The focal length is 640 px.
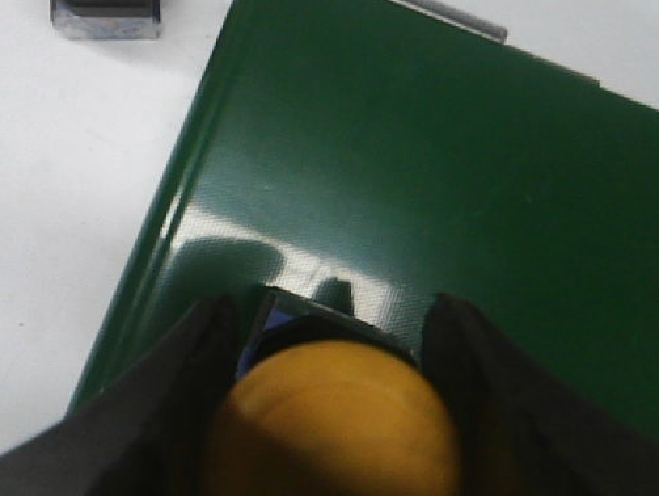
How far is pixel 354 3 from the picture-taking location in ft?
0.592

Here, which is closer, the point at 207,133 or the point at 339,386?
the point at 339,386

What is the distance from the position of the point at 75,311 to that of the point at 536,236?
15.9cm

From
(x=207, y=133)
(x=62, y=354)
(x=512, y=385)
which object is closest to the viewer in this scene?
(x=512, y=385)

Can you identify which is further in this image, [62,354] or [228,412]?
[62,354]

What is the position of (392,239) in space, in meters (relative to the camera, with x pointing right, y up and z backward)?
(0.018, 0.002, -0.180)

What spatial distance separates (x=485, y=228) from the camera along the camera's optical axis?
0.184 meters

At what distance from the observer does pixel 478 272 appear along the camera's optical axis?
183 millimetres

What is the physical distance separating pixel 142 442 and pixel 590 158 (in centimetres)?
15.8

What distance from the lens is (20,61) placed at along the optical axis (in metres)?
0.233

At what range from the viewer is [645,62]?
0.271 metres

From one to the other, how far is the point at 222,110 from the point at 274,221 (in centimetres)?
3.4

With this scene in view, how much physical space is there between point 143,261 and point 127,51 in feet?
0.351

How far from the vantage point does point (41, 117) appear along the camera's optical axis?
0.766ft

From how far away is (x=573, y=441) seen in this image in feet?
0.253

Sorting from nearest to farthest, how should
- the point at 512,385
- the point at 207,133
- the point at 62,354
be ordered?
the point at 512,385 < the point at 207,133 < the point at 62,354

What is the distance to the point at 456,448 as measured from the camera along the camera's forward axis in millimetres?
105

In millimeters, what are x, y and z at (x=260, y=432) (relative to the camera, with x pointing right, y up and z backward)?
(-10, -27, -99)

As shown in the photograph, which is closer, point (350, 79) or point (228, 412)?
point (228, 412)

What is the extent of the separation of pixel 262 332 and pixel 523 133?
0.328 feet

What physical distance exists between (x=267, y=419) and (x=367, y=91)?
0.109 metres

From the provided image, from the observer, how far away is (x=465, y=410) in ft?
0.351

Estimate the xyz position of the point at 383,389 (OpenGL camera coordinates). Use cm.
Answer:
(0.8, -2.2, -10.2)
